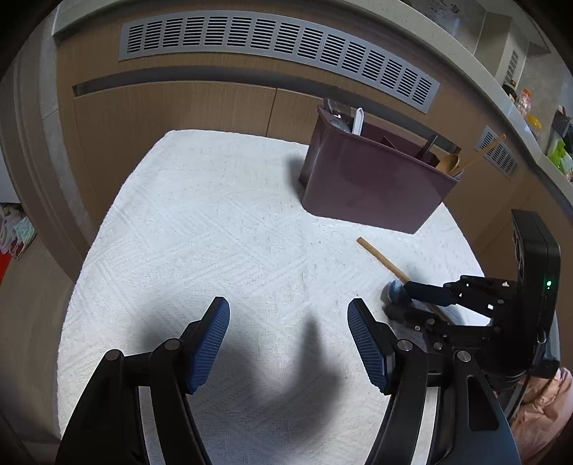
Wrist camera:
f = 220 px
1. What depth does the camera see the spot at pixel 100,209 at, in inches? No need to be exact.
Approximately 17in.
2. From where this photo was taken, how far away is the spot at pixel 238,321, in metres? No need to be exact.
Around 0.15m.
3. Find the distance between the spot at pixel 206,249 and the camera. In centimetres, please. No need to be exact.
The camera is 18cm from the spot at pixel 206,249.
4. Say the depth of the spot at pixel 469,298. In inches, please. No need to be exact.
The depth is 6in.
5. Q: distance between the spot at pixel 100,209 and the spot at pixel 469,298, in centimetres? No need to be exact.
77cm or so.
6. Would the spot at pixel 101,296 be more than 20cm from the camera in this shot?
no
